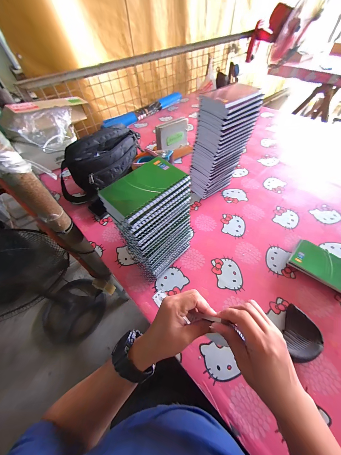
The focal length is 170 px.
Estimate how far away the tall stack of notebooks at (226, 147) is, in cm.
51.4
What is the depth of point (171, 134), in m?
0.722
